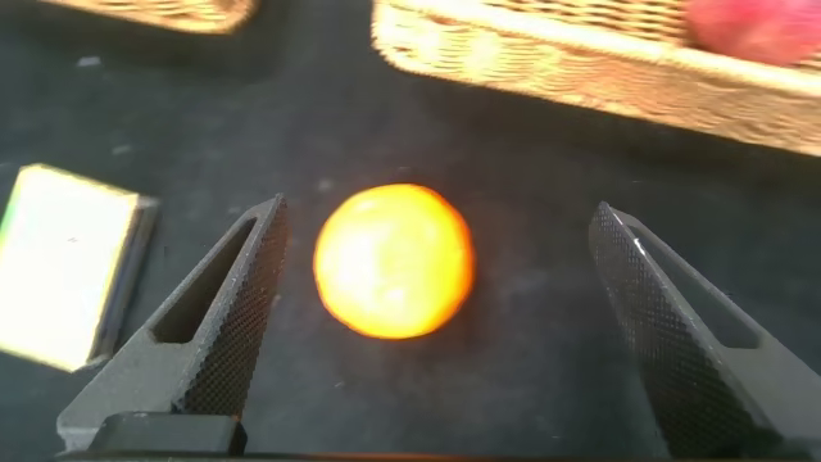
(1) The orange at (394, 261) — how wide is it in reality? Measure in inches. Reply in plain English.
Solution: The width of the orange at (394, 261) is 2.7 inches.
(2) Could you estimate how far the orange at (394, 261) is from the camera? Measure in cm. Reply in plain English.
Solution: The z-distance from the camera to the orange at (394, 261) is 16.7 centimetres.
